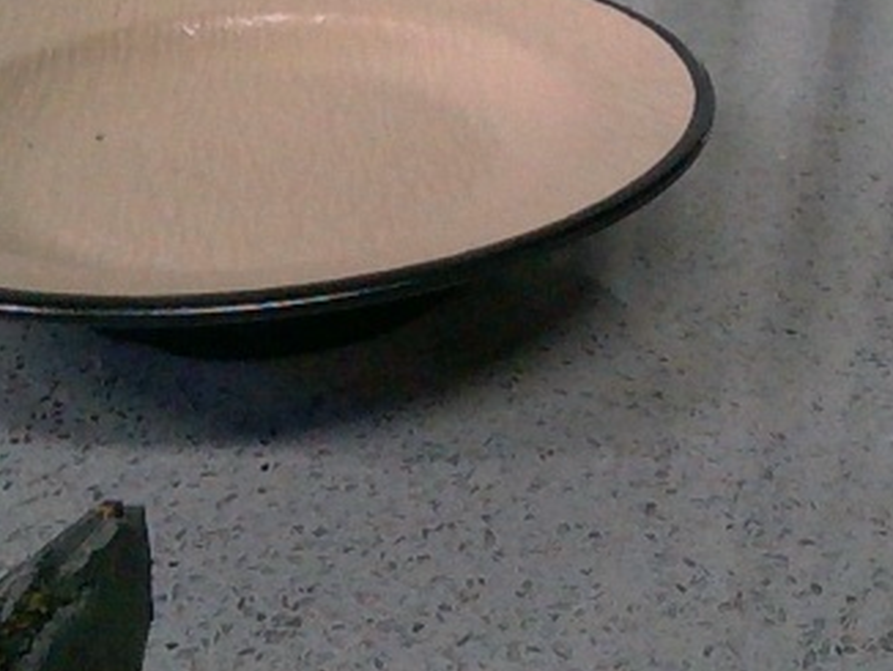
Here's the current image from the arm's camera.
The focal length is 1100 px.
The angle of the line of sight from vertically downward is 58 degrees.
